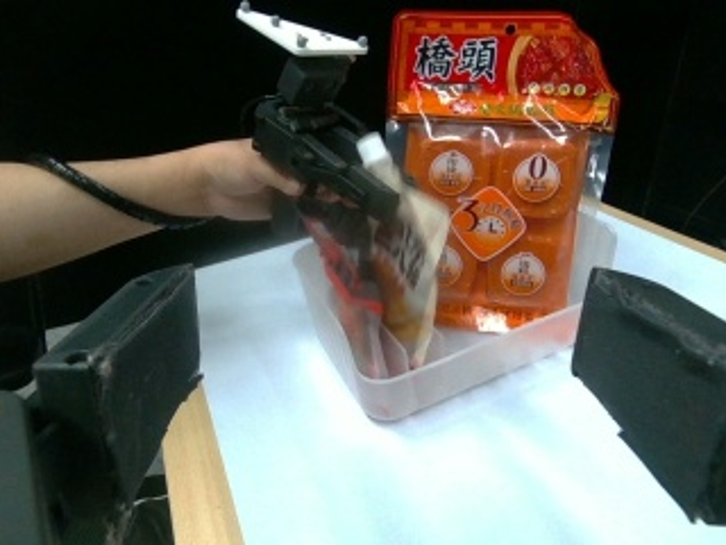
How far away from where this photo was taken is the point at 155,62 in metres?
0.96

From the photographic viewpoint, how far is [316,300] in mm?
389

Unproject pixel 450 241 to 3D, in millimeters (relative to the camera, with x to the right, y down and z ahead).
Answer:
(74, -26, 428)

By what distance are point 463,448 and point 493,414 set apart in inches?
1.53

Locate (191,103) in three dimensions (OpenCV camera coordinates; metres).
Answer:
(-0.362, -0.357, 1.020)

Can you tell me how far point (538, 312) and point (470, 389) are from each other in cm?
9.7

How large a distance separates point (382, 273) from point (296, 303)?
205 millimetres

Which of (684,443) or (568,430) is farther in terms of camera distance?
(568,430)

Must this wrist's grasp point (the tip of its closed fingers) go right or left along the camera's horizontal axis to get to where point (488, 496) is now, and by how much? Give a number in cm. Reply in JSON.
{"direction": "right", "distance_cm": 7.5}

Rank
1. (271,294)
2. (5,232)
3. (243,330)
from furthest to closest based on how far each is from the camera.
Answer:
(271,294) > (243,330) > (5,232)

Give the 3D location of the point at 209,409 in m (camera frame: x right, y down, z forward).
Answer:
(-0.125, 0.111, 0.394)

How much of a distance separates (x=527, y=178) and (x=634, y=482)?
0.752 feet

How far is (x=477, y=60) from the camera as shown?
408 mm

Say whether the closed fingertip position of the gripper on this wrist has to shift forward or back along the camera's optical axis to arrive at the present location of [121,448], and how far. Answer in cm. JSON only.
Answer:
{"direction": "back", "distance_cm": 4.8}

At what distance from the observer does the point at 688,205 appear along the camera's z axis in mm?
1466

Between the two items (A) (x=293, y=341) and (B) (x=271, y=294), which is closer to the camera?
(A) (x=293, y=341)

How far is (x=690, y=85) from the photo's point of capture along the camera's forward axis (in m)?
1.32

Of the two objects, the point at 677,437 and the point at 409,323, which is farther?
the point at 409,323

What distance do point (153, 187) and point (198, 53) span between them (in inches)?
28.16

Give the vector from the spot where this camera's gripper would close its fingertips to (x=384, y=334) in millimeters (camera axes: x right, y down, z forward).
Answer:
(12, 38, 241)

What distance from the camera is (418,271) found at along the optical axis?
30.4 centimetres

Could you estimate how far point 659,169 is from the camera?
4.766 feet

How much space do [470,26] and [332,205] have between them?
197mm

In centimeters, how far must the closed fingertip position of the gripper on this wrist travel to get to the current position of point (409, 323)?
22.7

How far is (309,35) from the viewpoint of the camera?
35.0 centimetres

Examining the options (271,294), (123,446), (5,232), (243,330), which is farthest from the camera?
(271,294)

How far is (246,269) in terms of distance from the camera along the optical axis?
23.13 inches
